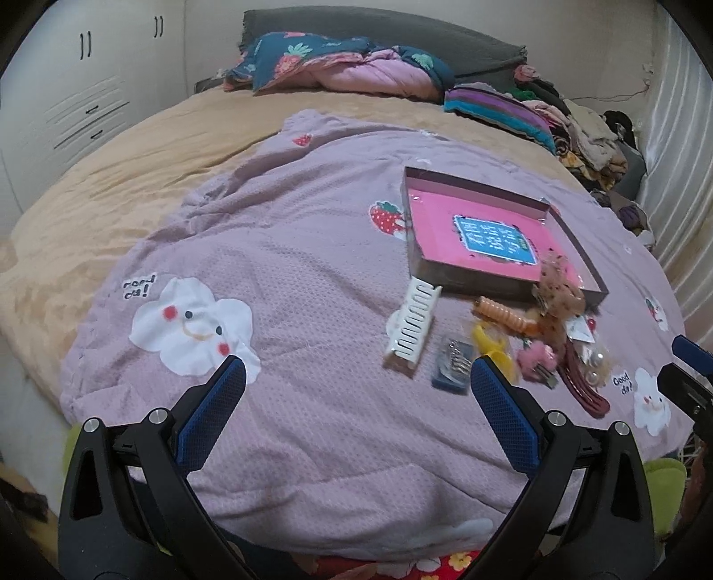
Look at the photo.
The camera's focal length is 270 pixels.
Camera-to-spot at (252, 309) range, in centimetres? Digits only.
24.3
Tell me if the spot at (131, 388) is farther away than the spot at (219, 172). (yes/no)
no
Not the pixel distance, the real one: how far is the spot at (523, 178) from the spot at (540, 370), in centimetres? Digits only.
56.4
